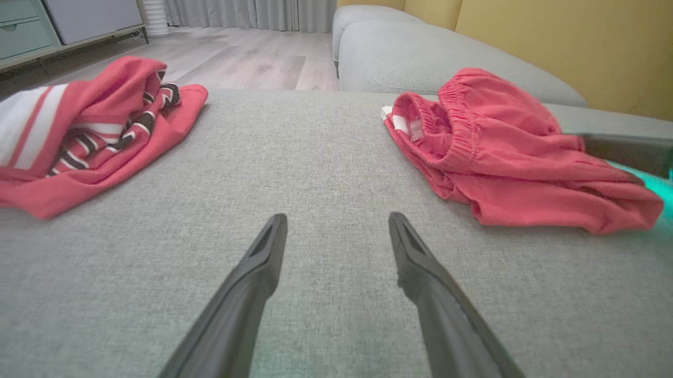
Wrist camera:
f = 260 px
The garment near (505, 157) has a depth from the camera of 0.167m.
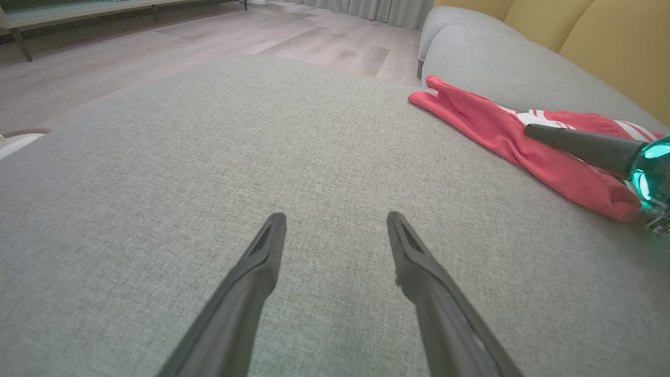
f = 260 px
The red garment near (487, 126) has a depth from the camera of 0.243m.
